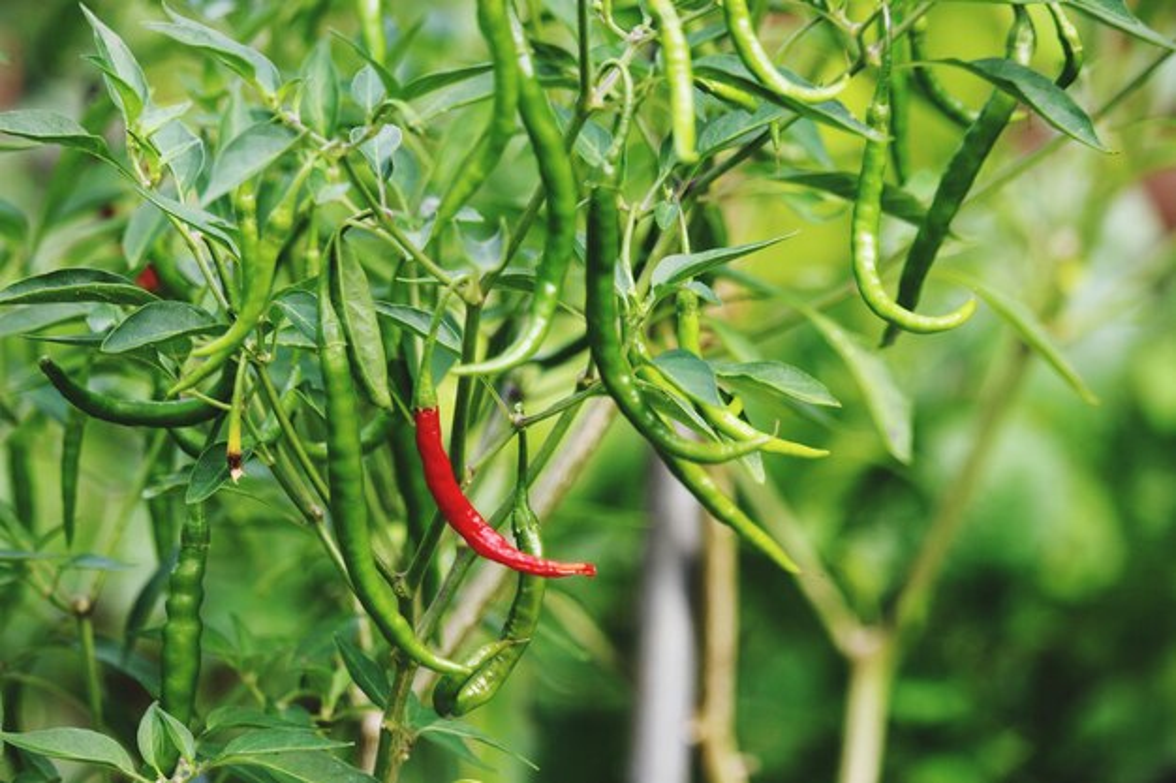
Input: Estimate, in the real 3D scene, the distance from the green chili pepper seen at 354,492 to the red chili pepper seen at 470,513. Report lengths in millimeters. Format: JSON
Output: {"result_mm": 32}
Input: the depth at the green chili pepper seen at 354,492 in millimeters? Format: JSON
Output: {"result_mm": 599}
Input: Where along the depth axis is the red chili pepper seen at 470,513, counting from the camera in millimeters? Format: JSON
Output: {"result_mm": 608}
